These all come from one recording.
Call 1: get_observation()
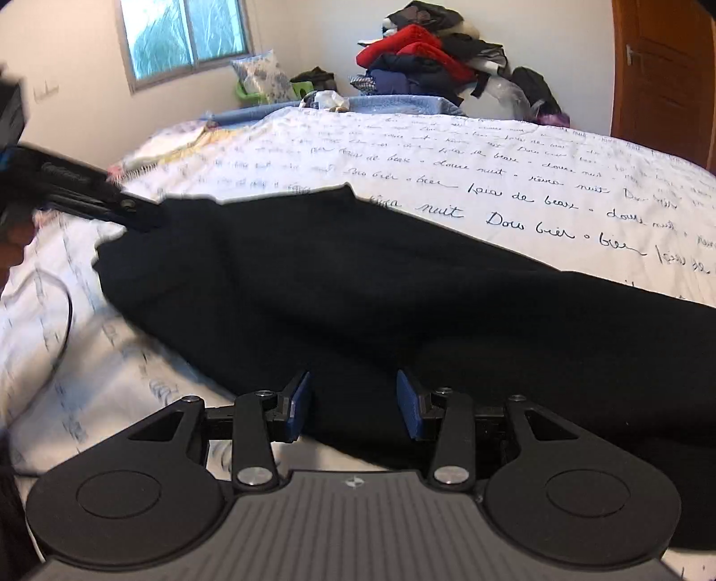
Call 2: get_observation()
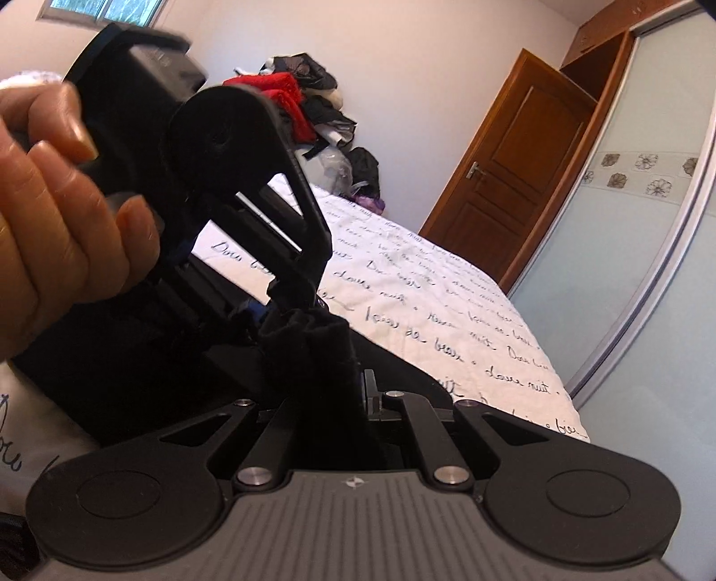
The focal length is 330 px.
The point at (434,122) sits 221.1 cm from the camera.
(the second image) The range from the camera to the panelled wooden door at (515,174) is 225.5 cm.
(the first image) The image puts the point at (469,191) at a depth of 35.9 cm.
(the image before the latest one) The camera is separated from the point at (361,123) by 70.3 cm.
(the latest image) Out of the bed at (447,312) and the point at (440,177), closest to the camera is the bed at (447,312).
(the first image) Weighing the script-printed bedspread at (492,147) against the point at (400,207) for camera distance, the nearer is the point at (400,207).
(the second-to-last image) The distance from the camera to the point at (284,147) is 60.7 cm.
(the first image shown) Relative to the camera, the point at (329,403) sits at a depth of 14.4 cm.
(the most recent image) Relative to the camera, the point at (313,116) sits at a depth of 181.4 cm.
